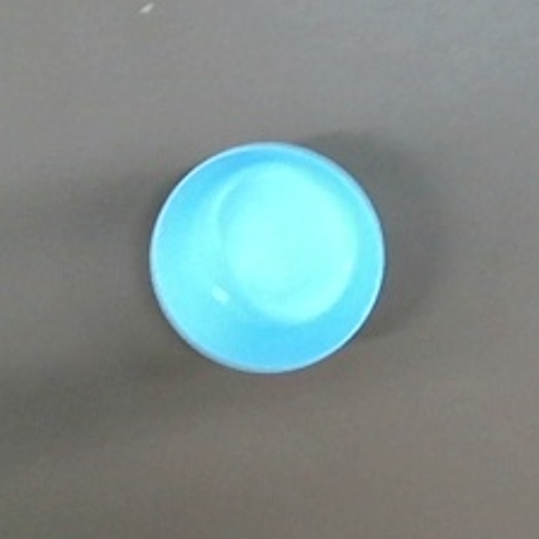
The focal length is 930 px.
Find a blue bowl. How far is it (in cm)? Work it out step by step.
Pixel: (265, 246)
Endpoints: (185, 339), (349, 176)
Size in the image = sqrt((349 - 185)^2 + (339 - 176)^2) = 231 px
Actual size: about 12.6 cm
Distance from the camera = focal length * actual size / size in the image = 930 * 12.6 / 231 = 50.7 cm
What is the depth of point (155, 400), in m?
0.544
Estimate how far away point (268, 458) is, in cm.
55.1
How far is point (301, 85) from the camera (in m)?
0.514
